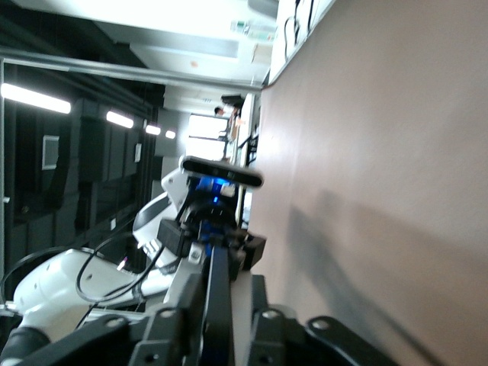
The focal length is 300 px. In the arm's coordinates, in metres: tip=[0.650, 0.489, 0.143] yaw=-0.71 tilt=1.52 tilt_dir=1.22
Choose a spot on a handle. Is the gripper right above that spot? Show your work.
Handle: at (219, 293)
Spot straight below the gripper: (465, 310)
Gap right in the picture ≈ 0.015 m (measured parallel to the ground, though from here the point appears left of the landing spot)
Gap up in the picture ≈ -0.016 m (measured parallel to the ground, though from here the point appears above the landing spot)
Picture right, in the arm's axes = (cos(yaw), sin(yaw)) = (cos(-0.71), sin(-0.71)) = (0.758, -0.652)
Picture up, in the arm's axes = (-sin(yaw), cos(yaw)) = (0.652, 0.758)
Move = gap right × picture right + gap up × picture up = 0.015 × (0.758, -0.652) + (-0.016) × (0.652, 0.758) = (0.001, -0.022) m
Goal = tip + move = (0.650, 0.489) + (0.001, -0.022) = (0.651, 0.467) m
Length of the move = √(0.001² + (-0.022)²) = 0.022 m
Lined up (within 0.02 m)? 0.022 ≥ 0.02, so no
